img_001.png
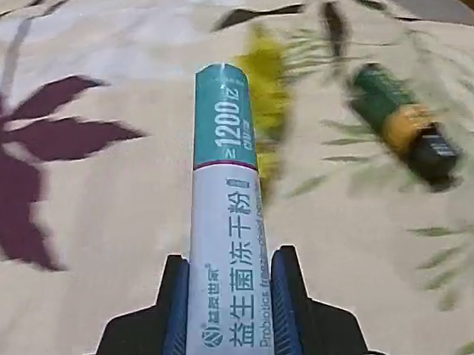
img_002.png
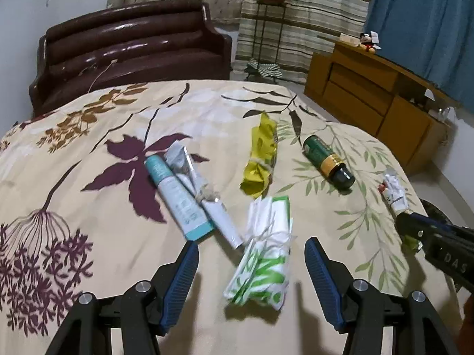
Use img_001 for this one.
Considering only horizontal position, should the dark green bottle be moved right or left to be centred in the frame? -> left
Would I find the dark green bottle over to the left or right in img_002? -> right
